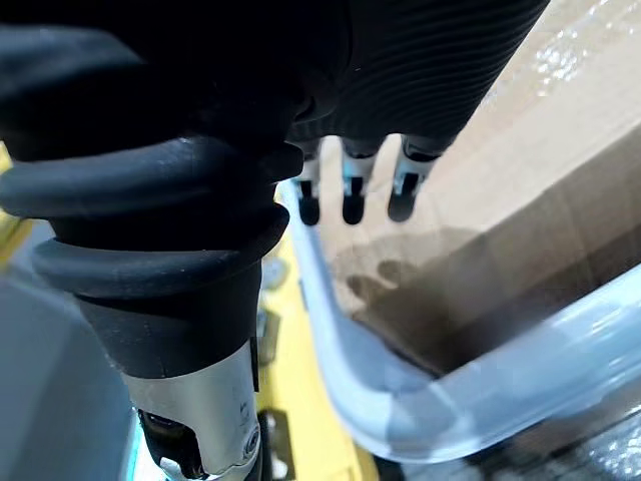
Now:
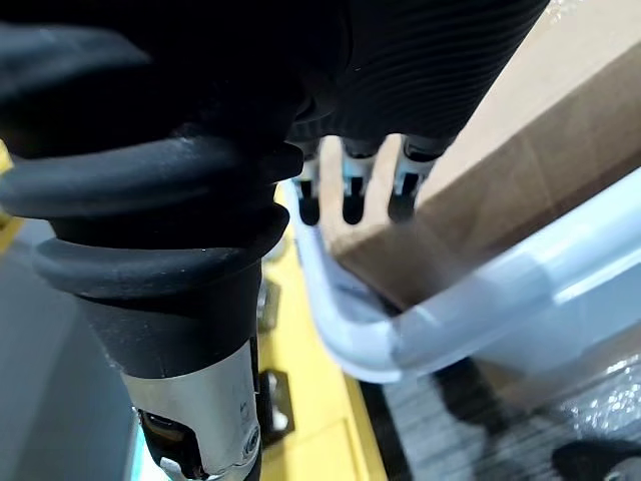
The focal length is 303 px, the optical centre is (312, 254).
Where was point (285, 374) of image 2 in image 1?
[285, 415]
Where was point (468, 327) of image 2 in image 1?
[507, 405]
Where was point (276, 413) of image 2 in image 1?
[275, 460]
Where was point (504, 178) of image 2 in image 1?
[535, 233]
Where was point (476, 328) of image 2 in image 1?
[516, 406]
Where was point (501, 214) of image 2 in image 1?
[529, 268]
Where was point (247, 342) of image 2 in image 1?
on the gripper
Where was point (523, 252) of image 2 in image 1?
[567, 320]
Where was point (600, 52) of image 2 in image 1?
[639, 104]
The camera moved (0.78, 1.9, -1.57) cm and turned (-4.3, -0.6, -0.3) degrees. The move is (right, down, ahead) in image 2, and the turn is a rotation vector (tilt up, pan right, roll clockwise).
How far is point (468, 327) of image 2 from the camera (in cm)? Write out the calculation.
Match in image 1: (507, 405)
Lens distortion: small
Without the rotation = (507, 405) rotated by (4.3, 0.6, 0.3) degrees = (504, 379)
Shift in y = 379 - 327 = 52 px
Pixels from centre = 379 - 254 = 125 px
Depth = (focal length * move down - pixels from centre * move ahead) / shift = (303 * 1.9 - 125 * (-1.57)) / 52 = (575.7 - (-196.25)) / 52 = 771.95 / 52 = 14.8 cm
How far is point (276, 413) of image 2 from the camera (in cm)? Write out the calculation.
Match in image 1: (275, 460)
Lens distortion: small
Without the rotation = (275, 460) rotated by (4.3, 0.6, 0.3) degrees = (279, 428)
Shift in y = 428 - 413 = 15 px
Pixels from centre = 428 - 254 = 174 px
Depth = (focal length * move down - pixels from centre * move ahead) / shift = (303 * 1.9 - 174 * (-1.57)) / 15 = (575.7 - (-273.18)) / 15 = 848.88 / 15 = 56.6 cm
